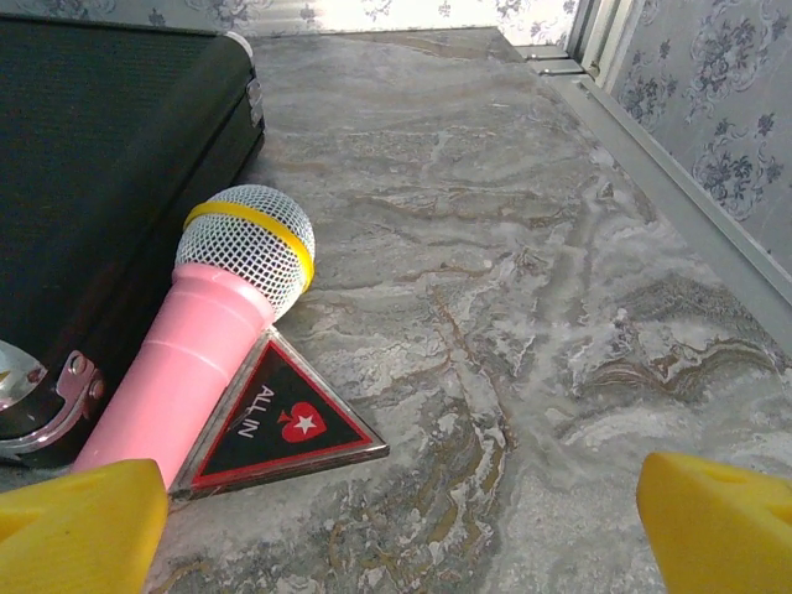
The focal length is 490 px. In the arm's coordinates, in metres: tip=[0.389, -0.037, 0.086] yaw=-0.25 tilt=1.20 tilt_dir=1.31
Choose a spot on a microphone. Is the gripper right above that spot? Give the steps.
Microphone: at (198, 359)
Spot straight below the gripper: (396, 575)
Offset right in the picture ≈ -0.063 m
Offset up in the picture ≈ 0.054 m
Picture right, in the arm's axes = (cos(yaw), sin(yaw)) = (cos(-0.25), sin(-0.25)) = (0.969, -0.247)
Picture up, in the arm's axes = (-sin(yaw), cos(yaw)) = (0.247, 0.969)
Move = offset right * picture right + offset up * picture up = -0.063 * (0.969, -0.247) + 0.054 * (0.247, 0.969) = (-0.048, 0.068) m
New position = tip + move = (0.389, -0.037) + (-0.048, 0.068) = (0.341, 0.031) m
Distance to move = sqrt((-0.048)^2 + 0.068^2) = 0.083 m
Lined up (within 0.02 m)? 0.083 >= 0.02, so no
